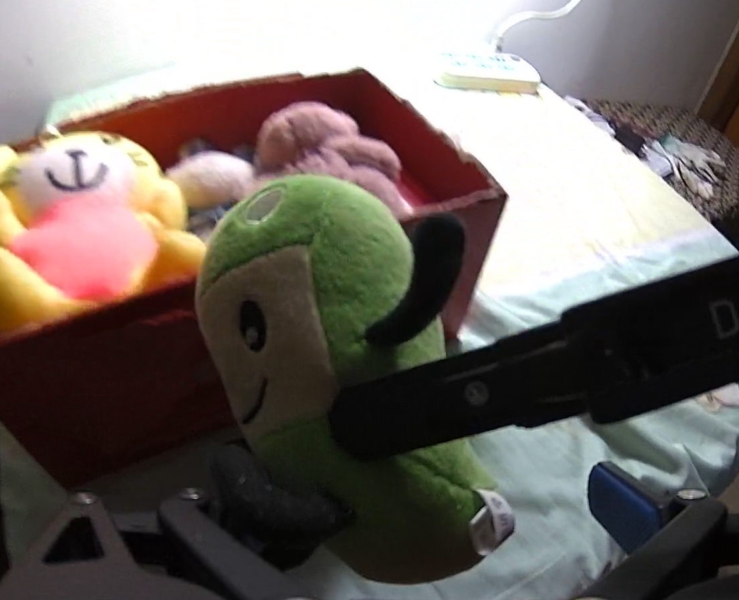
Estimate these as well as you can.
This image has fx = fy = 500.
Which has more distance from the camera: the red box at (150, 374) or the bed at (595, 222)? The bed.
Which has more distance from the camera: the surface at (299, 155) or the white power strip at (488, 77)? The white power strip at (488, 77).
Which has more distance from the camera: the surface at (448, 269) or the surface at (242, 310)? The surface at (242, 310).
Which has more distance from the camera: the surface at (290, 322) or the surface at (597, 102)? The surface at (597, 102).
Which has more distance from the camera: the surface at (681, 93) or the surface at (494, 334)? The surface at (681, 93).
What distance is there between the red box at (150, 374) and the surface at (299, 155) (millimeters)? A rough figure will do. 166 mm.
